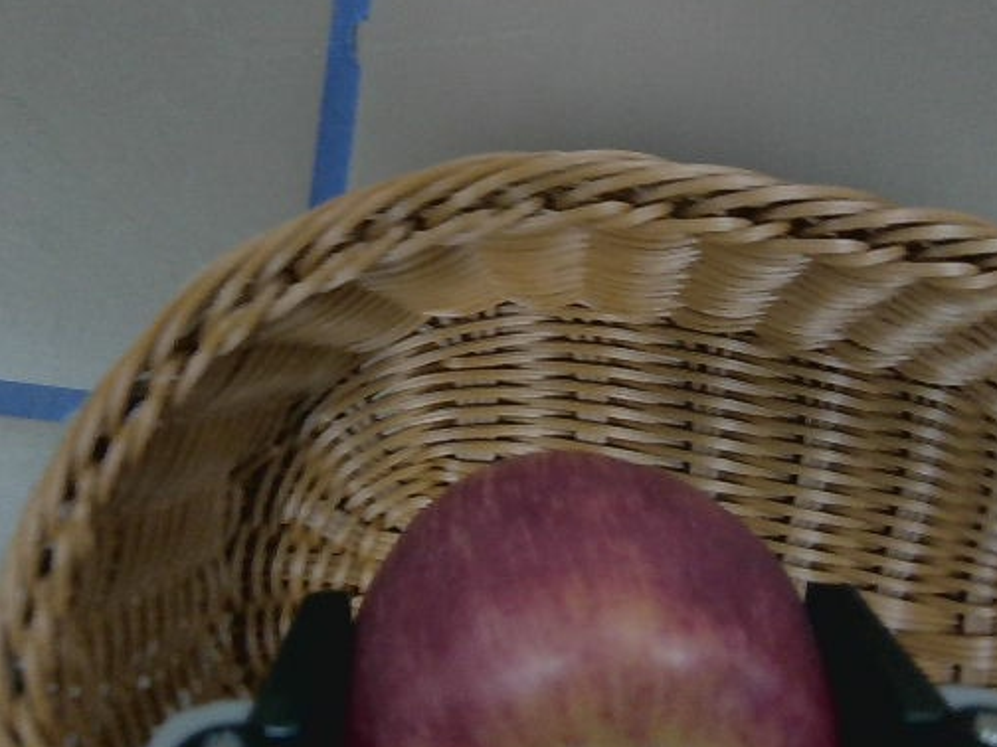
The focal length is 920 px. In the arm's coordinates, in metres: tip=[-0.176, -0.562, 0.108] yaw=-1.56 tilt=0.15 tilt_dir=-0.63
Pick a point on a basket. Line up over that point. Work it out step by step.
Basket: at (891, 382)
Where the gripper would land: (574, 623)
Gap right in the picture ≈ 0.103 m
Gap up in the picture ≈ 0.031 m
Picture right, in the arm's axes = (cos(yaw), sin(yaw)) = (cos(-1.56), sin(-1.56)) = (0.011, -1.000)
Picture up, in the arm's axes = (-sin(yaw), cos(yaw)) = (1.000, 0.011)
Move = gap right · picture right + gap up · picture up = 0.103 · (0.011, -1.000) + 0.031 · (1.000, 0.011) = (0.032, -0.103) m
Target = tip + move = (-0.176, -0.562) + (0.032, -0.103) = (-0.144, -0.665) m
Length of the move = √(0.032² + (-0.103)²) = 0.108 m
Lined up before moving (within 0.02 m)? 0.108 ≥ 0.02, so no
